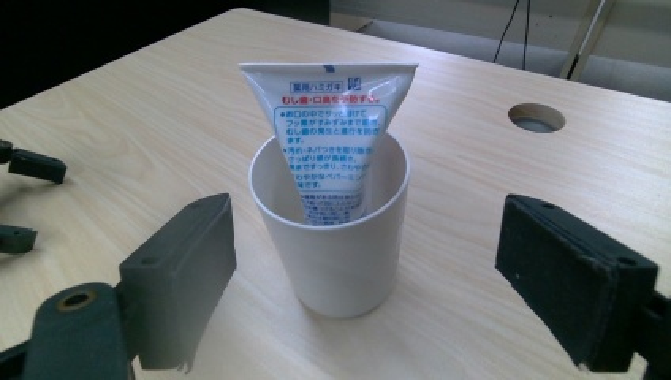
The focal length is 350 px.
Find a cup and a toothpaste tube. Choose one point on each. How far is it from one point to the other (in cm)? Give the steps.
Cup: pixel (333, 238), depth ≈ 14.0 cm
Toothpaste tube: pixel (331, 138), depth ≈ 12.7 cm
Offset in the image plane ≈ 3.9 cm
Depth offset = 14.0 - 12.7 = 1.3 cm
Total distance = √(offset in the image plane² + depth offset²) = √(3.9² + 1.3²) = 4.1 cm
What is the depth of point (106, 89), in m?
0.454
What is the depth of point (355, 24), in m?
1.670
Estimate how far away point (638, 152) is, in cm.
28.2
